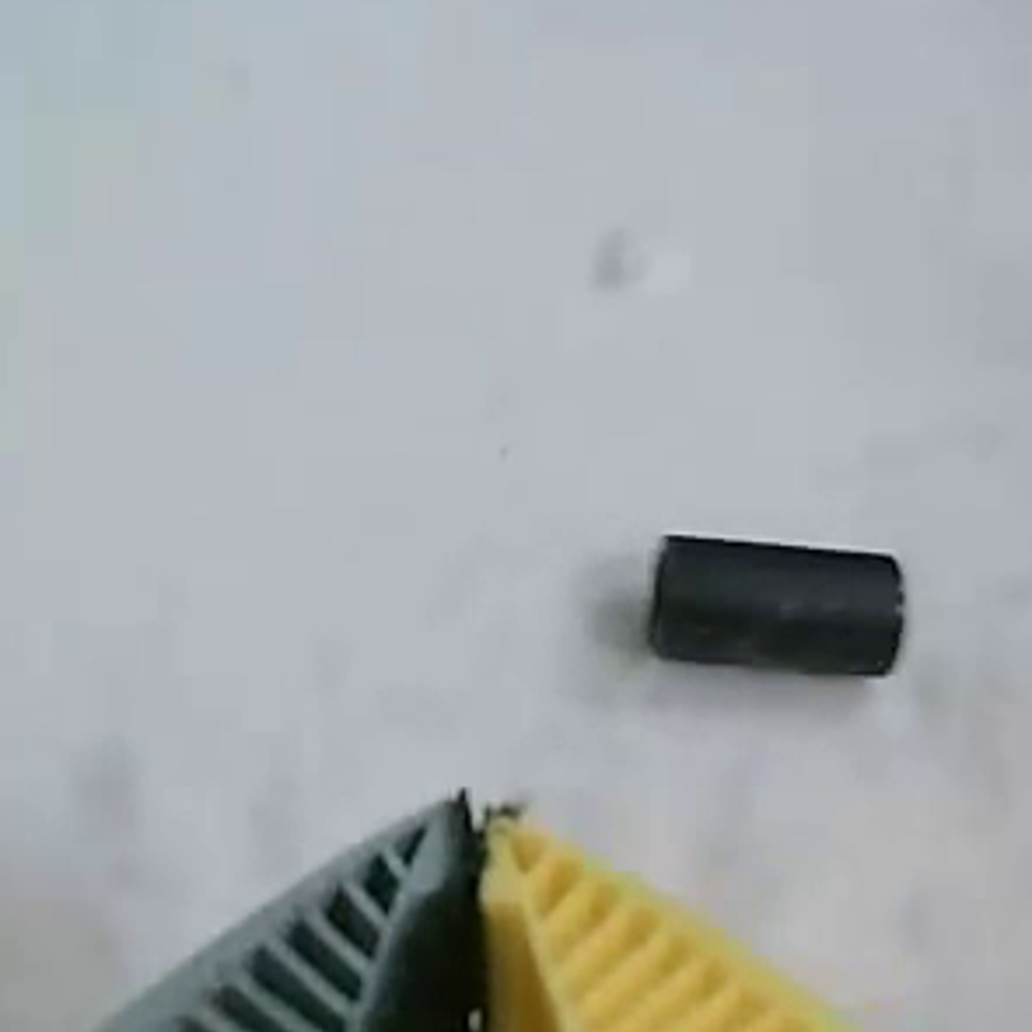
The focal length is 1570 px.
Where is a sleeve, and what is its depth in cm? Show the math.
Pixel: (778, 606)
Edge pixels: (651, 597), (905, 619)
Apparent size = √((905 - 651)² + (619 - 597)²) = 255 px
Physical size ≈ 3.7 cm
Depth = focal length × physical size / apparent size = 1570 × 3.7 / 255 = 22.8 cm
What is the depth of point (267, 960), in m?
0.11
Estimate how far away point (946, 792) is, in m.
0.23
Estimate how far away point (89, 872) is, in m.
0.21
